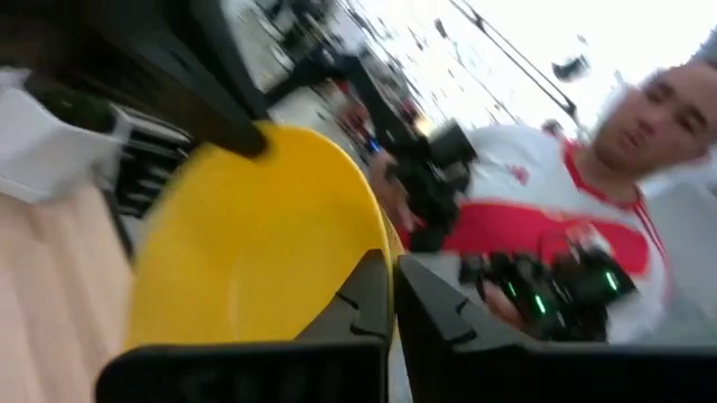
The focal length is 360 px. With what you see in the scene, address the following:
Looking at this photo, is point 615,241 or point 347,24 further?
point 347,24

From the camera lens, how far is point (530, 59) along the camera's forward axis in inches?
124.82

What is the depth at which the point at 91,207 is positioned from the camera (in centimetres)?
70.3

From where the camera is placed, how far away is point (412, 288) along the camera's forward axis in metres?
0.081

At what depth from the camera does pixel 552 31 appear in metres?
3.075

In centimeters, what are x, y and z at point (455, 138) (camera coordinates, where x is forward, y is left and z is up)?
(50.8, -13.1, 9.4)

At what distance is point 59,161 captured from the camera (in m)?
0.576

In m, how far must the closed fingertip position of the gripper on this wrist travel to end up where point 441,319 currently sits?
0.044

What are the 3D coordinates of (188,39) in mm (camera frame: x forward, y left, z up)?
(123, 59, 57)

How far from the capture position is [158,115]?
122mm

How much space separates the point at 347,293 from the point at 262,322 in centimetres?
10.0

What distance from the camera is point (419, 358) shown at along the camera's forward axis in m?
0.076

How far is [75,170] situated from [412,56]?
147.24 inches

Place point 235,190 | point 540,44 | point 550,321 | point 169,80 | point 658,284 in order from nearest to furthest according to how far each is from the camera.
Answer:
point 169,80 < point 235,190 < point 550,321 < point 658,284 < point 540,44

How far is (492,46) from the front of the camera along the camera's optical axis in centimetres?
344.3

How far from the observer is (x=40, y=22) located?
9.3 cm

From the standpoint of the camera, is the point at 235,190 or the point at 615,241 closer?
the point at 235,190

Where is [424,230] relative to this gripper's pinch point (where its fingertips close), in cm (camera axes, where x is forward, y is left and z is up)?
(45.8, -8.7, -2.0)

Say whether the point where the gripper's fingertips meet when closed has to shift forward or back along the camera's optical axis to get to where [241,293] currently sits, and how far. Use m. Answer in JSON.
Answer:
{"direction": "forward", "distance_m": 0.059}

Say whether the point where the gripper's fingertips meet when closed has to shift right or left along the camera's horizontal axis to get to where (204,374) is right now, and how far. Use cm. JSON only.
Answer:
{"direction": "left", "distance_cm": 2.6}

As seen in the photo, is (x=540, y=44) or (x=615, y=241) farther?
(x=540, y=44)

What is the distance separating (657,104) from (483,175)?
26.8 cm

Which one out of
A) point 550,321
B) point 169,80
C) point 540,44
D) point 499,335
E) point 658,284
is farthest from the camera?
point 540,44

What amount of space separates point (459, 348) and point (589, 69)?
3.569 meters

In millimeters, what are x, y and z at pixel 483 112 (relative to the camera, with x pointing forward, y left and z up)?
(3392, -1141, 867)

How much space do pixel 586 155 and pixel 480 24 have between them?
11.372ft

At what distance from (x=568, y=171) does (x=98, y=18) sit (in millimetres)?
688
